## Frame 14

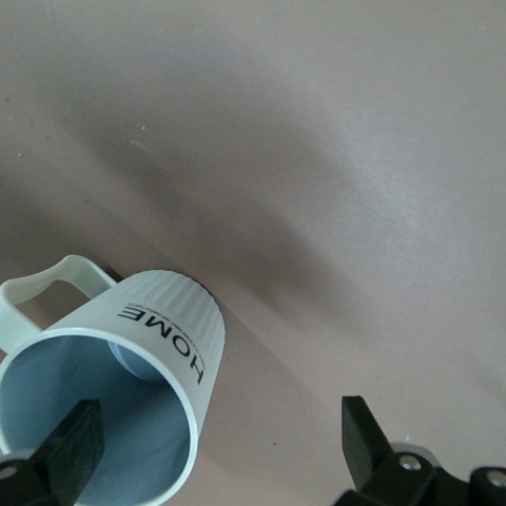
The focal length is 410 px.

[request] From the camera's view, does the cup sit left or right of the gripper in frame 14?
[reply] left
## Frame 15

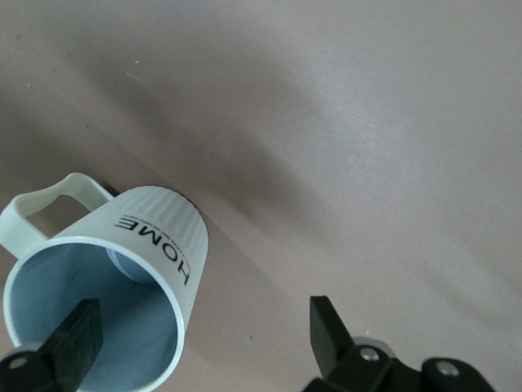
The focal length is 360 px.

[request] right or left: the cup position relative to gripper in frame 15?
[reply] left
